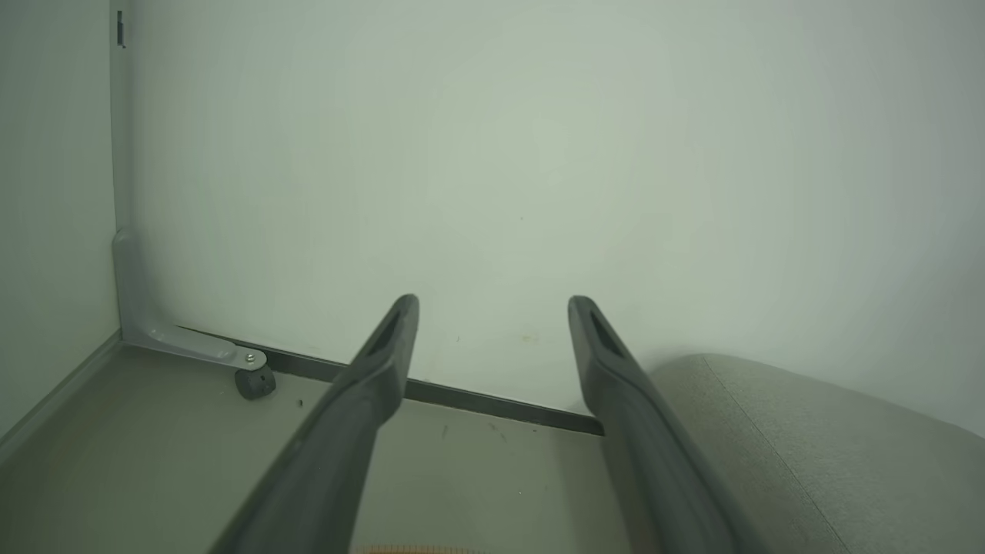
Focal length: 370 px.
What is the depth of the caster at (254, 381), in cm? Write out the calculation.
Real size ≈ 6.0 cm
Opposite edges: (237, 386), (274, 377)
Size in pixels = √((274 − 237)² + (386 − 377)²) = 38 px
Distance from the camera = focal length × real size / size in pixels = 370 × 6.0 / 38 = 58.4 cm
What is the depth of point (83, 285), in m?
0.451
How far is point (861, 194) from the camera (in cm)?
58.5
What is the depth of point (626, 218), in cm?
58.8
